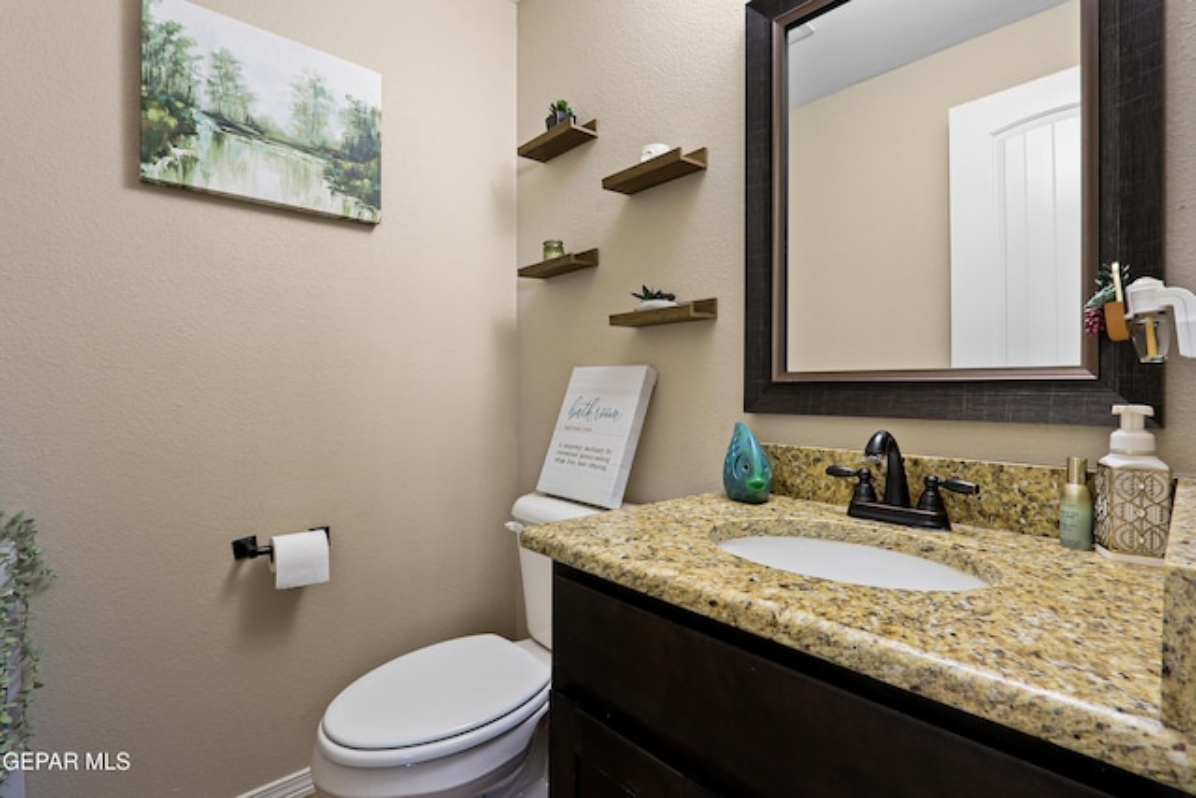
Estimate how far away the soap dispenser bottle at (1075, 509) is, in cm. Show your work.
Edges: (1077, 457), (1074, 550)
Actual size: about 13.2 cm
Apparent size = sqrt((1077 - 1074)^2 + (550 - 457)^2) = 93 px
Focal length: about 560 px
Distance = focal length * actual size / apparent size = 560 * 13.2 / 93 = 79.5 cm
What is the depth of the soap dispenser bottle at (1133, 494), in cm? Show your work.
Edges: (1133, 404), (1133, 562)
Actual size: about 20.8 cm
Apparent size = 562 - 404 = 158 px
Distance = focal length * actual size / apparent size = 560 * 20.8 / 158 = 73.7 cm
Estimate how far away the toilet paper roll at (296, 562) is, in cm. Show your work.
Edges: (300, 532), (300, 588)
Actual size: about 14.1 cm
Apparent size = 588 - 532 = 56 px
Distance = focal length * actual size / apparent size = 560 * 14.1 / 56 = 141.0 cm
